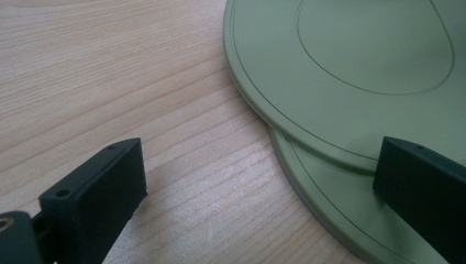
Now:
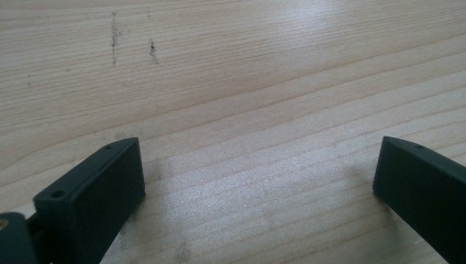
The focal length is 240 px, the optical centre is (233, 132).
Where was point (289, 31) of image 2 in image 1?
[66, 72]
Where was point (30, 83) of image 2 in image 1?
out of view
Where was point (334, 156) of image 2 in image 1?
hidden
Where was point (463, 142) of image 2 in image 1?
[222, 158]
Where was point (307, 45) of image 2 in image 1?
[82, 85]
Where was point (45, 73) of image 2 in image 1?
out of view
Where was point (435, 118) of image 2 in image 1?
[201, 138]
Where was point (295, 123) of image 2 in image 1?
[53, 176]
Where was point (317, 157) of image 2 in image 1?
hidden
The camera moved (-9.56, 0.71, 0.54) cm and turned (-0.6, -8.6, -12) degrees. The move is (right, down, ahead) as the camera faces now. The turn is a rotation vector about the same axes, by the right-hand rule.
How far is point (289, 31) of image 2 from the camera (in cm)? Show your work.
Match in image 1: (66, 72)
Lens distortion: small
Corrected for the turn = (66, 72) rotated by (0.6, 8.6, 12) degrees = (129, 47)
Shift in x = 129 − 289 = -160 px
Pixels from centre = 129 − 233 = -104 px
Depth = (focal length × move right − pixels from centre × move ahead) / shift = (240 × (-9.56) − (-104) × 0.54) / (-160) = (-2294.4 − (-56.16)) / (-160) = -2238.24 / (-160) = 14.0 cm
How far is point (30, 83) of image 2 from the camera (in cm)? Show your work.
Match in image 1: out of view, so can't triangulate
Depth by eye ≈ 12.3 cm
